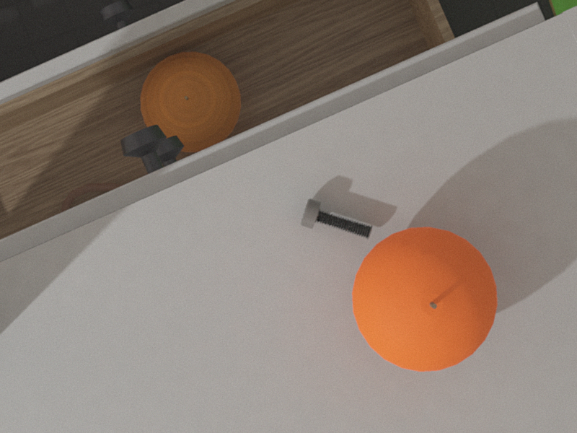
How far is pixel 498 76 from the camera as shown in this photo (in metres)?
0.665

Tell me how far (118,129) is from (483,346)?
46.7 cm

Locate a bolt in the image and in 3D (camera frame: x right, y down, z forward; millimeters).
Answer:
[332,220], at (23, 2, 656)

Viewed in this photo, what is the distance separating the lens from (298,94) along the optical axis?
103.7cm

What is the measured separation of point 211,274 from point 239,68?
1.316 ft

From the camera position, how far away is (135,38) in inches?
36.62

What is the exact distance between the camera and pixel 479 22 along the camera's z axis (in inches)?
41.44

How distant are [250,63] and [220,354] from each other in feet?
1.381

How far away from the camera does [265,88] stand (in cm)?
103.7

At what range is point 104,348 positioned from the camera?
66.7 cm

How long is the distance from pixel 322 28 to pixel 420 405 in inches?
17.80

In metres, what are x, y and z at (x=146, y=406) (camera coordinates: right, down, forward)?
(-0.076, 0.102, 0.667)

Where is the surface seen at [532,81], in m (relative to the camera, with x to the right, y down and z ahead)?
(0.130, -0.072, 0.665)

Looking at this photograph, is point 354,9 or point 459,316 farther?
point 354,9

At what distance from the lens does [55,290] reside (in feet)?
2.186

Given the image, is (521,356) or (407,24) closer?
(521,356)

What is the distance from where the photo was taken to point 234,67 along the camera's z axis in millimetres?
1037

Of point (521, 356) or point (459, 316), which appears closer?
point (459, 316)
